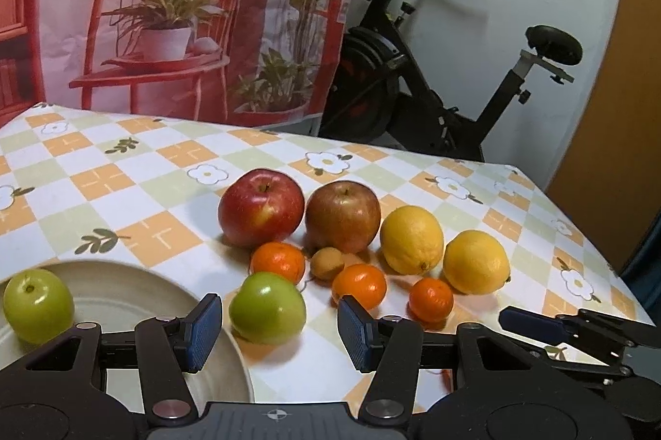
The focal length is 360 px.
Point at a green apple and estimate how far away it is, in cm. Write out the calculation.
Position in the image: (267, 312)
Edges: (250, 341), (288, 281)
Span in the image = √((288 - 250)² + (341 - 281)²) = 71 px
True span ≈ 4.3 cm
Depth = focal length · true span / span in the image = 360 · 4.3 / 71 = 21.8 cm
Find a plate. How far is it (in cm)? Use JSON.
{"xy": [111, 295], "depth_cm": 22.1}
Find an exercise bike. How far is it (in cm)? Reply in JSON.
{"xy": [367, 105], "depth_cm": 135.4}
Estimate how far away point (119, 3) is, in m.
0.639
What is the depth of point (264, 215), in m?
0.263
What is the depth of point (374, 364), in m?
0.105
